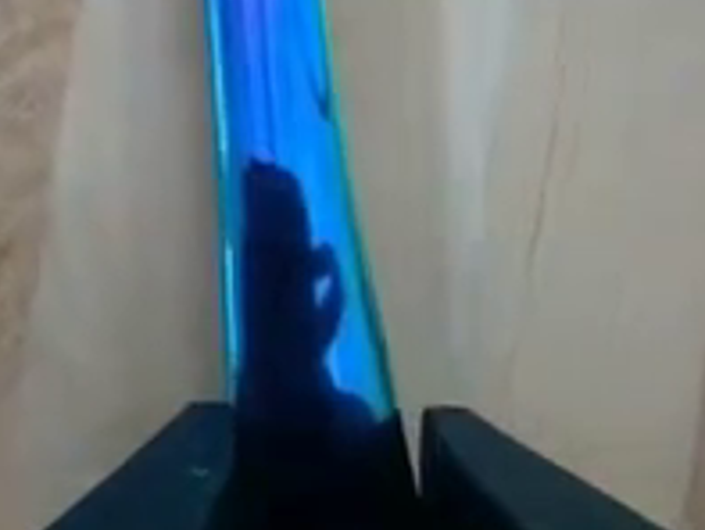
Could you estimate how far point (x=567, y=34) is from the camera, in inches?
4.9 in from the camera.
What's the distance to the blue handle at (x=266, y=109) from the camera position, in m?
I'd estimate 0.106 m.
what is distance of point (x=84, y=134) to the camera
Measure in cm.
Its depth is about 10.8 cm.
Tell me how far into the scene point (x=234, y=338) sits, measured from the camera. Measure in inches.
I'd estimate 4.2 in.
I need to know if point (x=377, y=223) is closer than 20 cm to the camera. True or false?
true
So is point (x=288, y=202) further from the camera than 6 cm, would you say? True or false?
true
